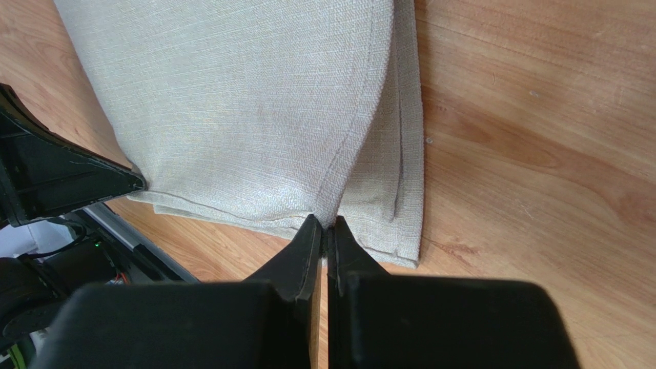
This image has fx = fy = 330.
The picture puts the spot at pixel 23,75 at a depth of 37 cm.
The picture puts the spot at pixel 465,345 at a depth of 3 cm.
The picture puts the spot at pixel 604,325 at a depth of 15 cm.
The picture puts the spot at pixel 205,136 at a depth of 24 cm.
The picture puts the spot at pixel 227,148 at a depth of 23 cm.
The picture puts the spot at pixel 272,33 at a depth of 17 cm.
Relative to the camera, the spot at pixel 378,129 sits at a depth of 16 cm.
A straight line from the spot at pixel 272,33 to the spot at pixel 465,345 would be 18 cm long.
